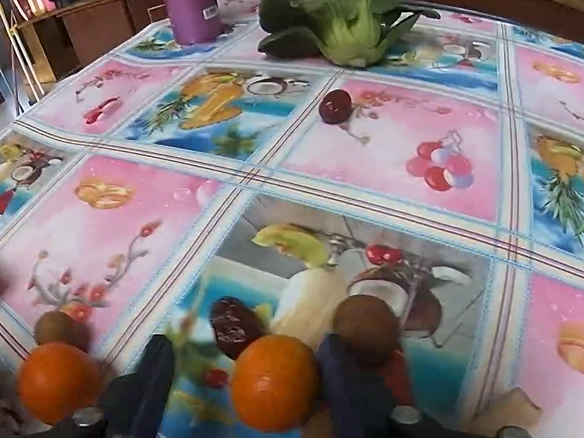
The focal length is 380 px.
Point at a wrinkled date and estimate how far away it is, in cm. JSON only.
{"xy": [233, 325], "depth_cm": 13.6}
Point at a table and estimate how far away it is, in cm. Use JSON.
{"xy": [466, 150], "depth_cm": 19.7}
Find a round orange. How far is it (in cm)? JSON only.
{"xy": [276, 383], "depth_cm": 10.4}
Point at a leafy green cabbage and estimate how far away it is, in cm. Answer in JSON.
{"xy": [343, 9], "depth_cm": 24.8}
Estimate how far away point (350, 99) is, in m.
0.232
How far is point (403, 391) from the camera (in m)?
0.120
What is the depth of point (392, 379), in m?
0.124
